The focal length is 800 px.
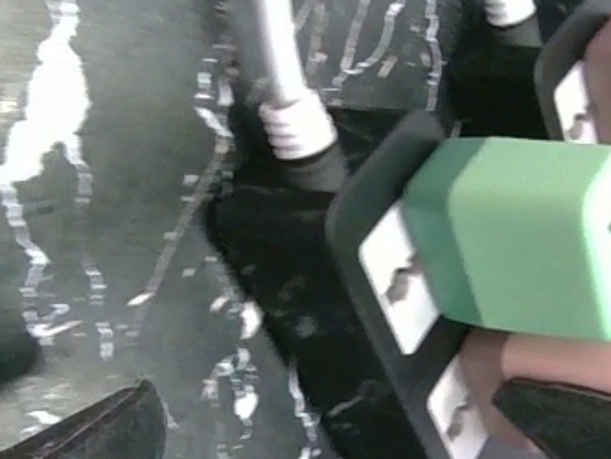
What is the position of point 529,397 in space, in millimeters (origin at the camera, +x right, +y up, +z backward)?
(54, -40, -185)

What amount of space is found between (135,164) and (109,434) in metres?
0.06

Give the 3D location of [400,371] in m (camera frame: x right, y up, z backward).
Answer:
(0.023, -0.034, -0.187)

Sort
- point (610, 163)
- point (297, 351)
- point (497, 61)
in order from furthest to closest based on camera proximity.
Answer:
point (497, 61) → point (297, 351) → point (610, 163)

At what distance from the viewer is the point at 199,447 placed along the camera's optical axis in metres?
0.19

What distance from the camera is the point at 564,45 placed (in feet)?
0.73

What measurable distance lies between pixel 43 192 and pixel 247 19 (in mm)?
61

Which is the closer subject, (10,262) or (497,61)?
(10,262)

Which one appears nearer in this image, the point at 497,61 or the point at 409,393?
the point at 409,393

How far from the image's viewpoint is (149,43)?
6.74 inches

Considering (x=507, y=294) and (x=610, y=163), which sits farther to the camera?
(x=507, y=294)

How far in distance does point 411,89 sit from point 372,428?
9.5cm

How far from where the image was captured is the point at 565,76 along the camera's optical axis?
22.6cm

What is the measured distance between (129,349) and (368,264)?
55 mm

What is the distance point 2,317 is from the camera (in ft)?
0.52

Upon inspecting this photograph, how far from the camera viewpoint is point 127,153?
17.0 centimetres

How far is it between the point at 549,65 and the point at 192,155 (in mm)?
104

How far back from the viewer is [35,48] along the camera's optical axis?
0.16m

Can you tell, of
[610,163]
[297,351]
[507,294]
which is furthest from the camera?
[297,351]

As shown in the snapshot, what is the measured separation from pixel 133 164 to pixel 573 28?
13.2 centimetres

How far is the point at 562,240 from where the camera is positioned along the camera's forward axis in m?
0.16

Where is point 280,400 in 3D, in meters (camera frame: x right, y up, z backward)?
(-0.006, -0.045, -0.209)

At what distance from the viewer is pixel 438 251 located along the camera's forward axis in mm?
183
